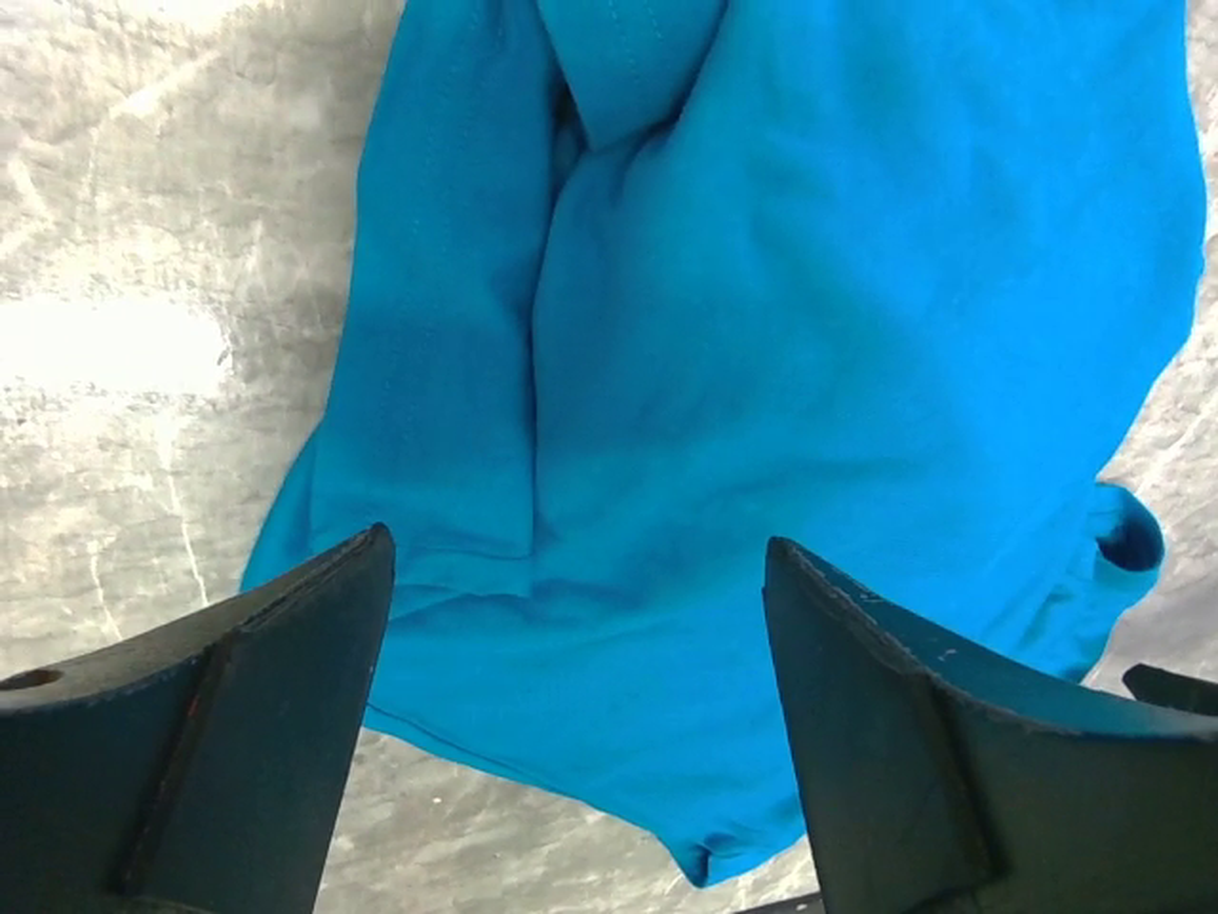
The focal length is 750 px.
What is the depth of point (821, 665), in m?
0.111
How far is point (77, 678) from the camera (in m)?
0.075
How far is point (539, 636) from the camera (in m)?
0.230
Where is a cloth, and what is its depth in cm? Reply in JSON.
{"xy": [830, 275], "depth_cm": 18.4}
